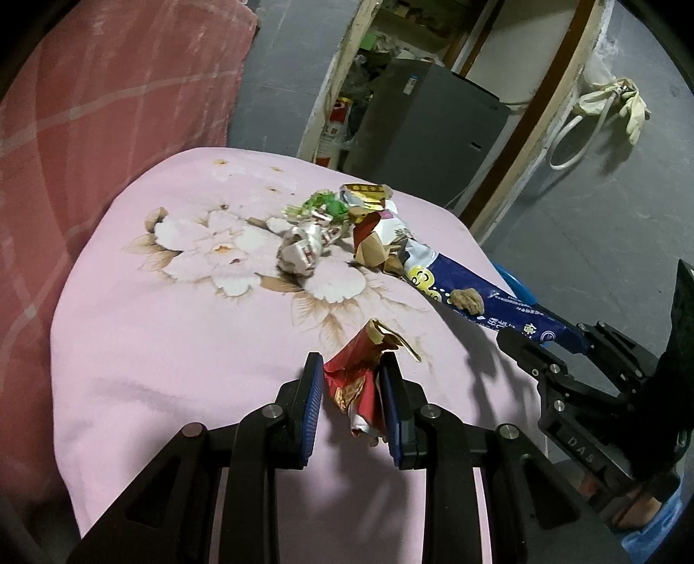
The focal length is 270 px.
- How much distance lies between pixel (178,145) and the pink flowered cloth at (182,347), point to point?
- 34.2 cm
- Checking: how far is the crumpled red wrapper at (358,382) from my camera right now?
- 10.4 cm
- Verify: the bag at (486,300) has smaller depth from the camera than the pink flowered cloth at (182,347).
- no
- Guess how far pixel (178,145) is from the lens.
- 29.0 cm
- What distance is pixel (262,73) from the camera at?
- 46.0 cm
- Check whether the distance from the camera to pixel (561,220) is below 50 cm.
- no
